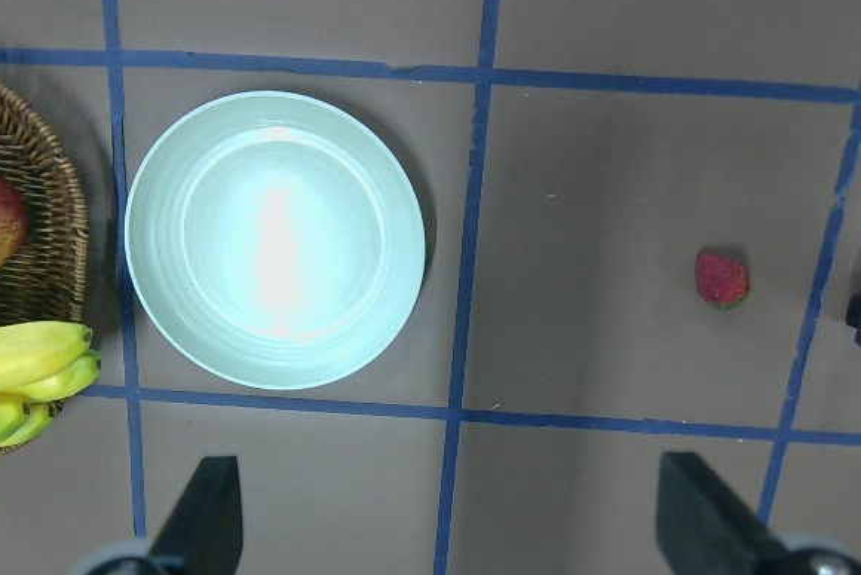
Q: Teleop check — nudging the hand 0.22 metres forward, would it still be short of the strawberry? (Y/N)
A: Y
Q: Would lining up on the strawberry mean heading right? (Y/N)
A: Y
